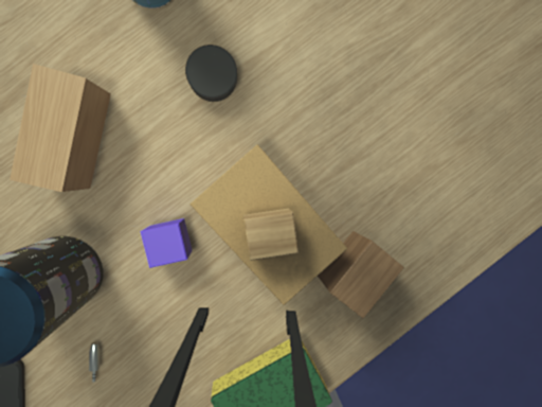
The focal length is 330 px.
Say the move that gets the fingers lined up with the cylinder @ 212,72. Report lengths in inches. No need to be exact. 2 inches left, then 6 inches up
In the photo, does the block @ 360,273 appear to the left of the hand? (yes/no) No
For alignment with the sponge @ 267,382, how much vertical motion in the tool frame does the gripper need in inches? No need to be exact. 6 inches down
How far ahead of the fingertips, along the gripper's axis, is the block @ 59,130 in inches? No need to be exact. Roughly 4 inches
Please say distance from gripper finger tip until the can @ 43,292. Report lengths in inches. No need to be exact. Roughly 6 inches
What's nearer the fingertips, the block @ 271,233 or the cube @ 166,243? The block
